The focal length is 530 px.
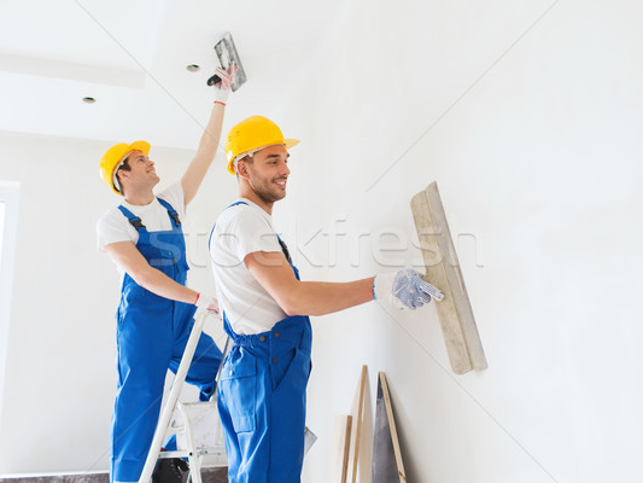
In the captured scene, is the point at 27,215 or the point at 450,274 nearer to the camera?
the point at 450,274

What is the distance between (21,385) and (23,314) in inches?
17.9

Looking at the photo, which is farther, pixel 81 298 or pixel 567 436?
pixel 81 298

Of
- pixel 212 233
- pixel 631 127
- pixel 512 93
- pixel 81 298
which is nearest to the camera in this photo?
pixel 631 127

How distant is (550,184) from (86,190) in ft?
11.2

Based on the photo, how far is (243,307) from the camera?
5.22ft

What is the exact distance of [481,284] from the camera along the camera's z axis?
51.2 inches

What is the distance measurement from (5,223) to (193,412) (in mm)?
2432

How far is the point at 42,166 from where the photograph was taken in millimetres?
3683

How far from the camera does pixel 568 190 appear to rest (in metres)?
1.03

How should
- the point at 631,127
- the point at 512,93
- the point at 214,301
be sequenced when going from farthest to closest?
the point at 214,301 → the point at 512,93 → the point at 631,127

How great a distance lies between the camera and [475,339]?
1.29 metres

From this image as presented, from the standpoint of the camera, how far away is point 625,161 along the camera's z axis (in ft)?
2.95

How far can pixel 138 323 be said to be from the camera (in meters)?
2.11

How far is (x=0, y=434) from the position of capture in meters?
3.30

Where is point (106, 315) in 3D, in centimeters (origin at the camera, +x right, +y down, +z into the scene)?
(-147, 51, 363)

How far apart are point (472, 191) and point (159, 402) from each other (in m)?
1.49

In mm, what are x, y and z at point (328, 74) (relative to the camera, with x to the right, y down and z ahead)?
(34, -790, 2512)

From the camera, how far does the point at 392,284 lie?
1.45 m

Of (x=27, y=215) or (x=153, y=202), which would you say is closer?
(x=153, y=202)

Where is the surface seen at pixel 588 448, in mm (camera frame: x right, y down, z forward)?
(485, 376, 970)

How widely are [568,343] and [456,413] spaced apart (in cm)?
45

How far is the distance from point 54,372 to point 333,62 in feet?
8.73
